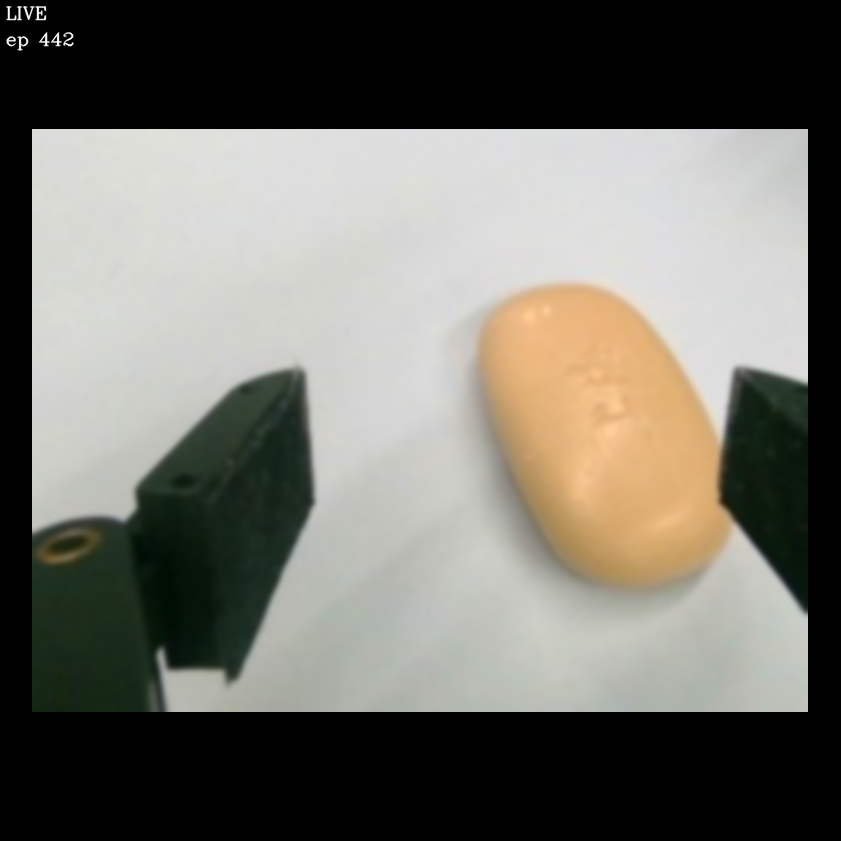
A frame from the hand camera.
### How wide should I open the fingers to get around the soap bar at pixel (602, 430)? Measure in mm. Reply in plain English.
The soap bar at pixel (602, 430) has a width of 56 mm.

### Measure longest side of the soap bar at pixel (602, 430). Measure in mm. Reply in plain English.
Measured end to end, the soap bar at pixel (602, 430) is approximately 87 mm.

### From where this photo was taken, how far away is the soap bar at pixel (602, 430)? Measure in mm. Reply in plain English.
The range from the camera to the soap bar at pixel (602, 430) is 156 mm.

